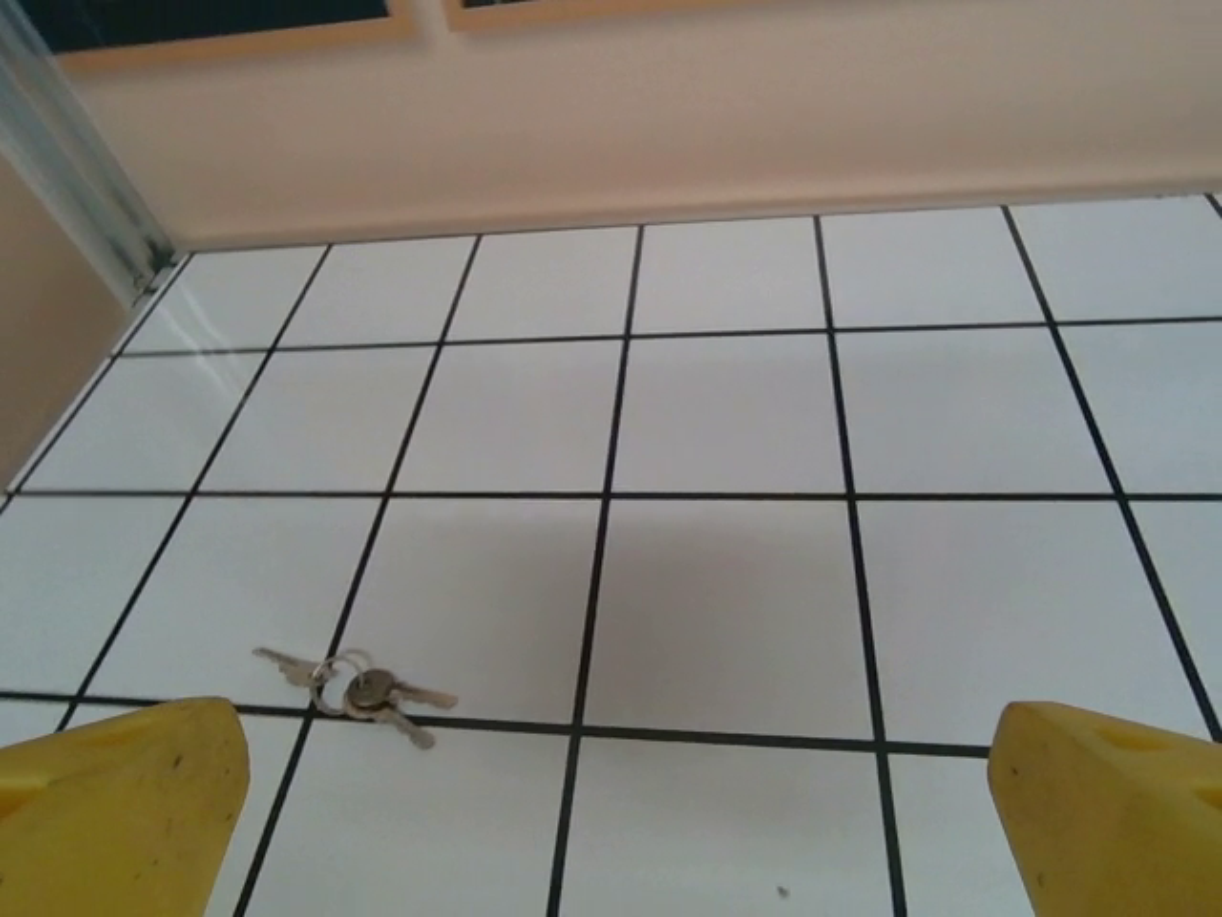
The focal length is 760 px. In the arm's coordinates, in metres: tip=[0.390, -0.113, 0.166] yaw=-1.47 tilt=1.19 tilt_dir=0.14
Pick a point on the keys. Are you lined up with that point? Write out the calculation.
Keys: pixel (356, 684)
Where the gripper would land if it went straight down: below the picture
Gap right in the picture ≈ -0.112 m
Gap up in the picture ≈ 0.086 m
Picture right, in the arm's axes = (cos(yaw), sin(yaw)) = (cos(-1.47), sin(-1.47)) = (0.101, -0.995)
Picture up, in the arm's axes = (-sin(yaw), cos(yaw)) = (0.995, 0.101)
Move = gap right × picture right + gap up × picture up = -0.112 × (0.101, -0.995) + 0.086 × (0.995, 0.101) = (0.074, 0.120) m
Goal = tip + move = (0.390, -0.113) + (0.074, 0.120) = (0.464, 0.007) m
Distance to move = √(0.074² + 0.120²) = 0.141 m
Lined up (within 0.02 m)? 0.141 ≥ 0.02, so no
